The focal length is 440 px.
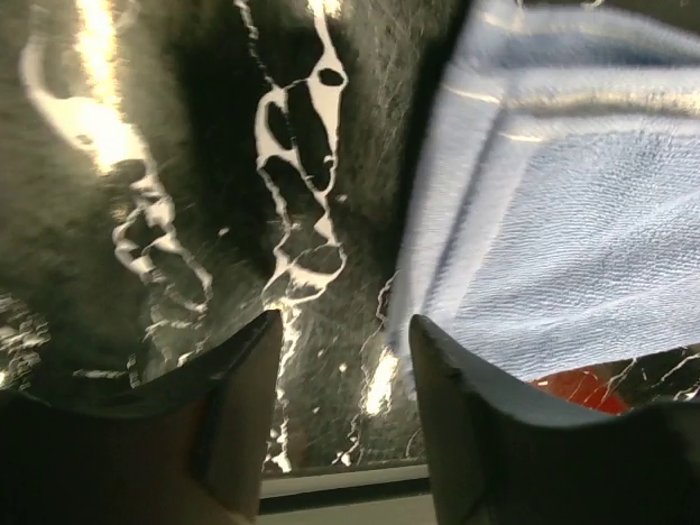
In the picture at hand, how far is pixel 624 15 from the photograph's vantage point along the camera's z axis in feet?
0.423

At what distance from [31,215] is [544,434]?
0.458ft

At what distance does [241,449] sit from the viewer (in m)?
0.094

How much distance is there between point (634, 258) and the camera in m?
0.169

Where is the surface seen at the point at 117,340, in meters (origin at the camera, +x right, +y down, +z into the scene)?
(-0.084, 0.028, 0.156)

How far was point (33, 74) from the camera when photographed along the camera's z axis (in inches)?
4.12

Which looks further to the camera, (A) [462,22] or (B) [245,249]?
(B) [245,249]

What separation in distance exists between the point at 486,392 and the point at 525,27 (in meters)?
0.104

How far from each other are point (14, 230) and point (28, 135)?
0.031m

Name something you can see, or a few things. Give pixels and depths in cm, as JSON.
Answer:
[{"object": "towel", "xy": [574, 241], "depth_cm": 15.9}]

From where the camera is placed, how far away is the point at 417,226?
0.503 feet

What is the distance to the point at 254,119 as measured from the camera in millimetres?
123

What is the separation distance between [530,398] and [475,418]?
1.4cm

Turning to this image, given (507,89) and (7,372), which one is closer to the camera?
(507,89)

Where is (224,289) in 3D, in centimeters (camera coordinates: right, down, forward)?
(-4.4, 1.0, 15.4)

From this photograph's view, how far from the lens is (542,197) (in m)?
0.147

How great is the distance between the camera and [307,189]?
0.456ft
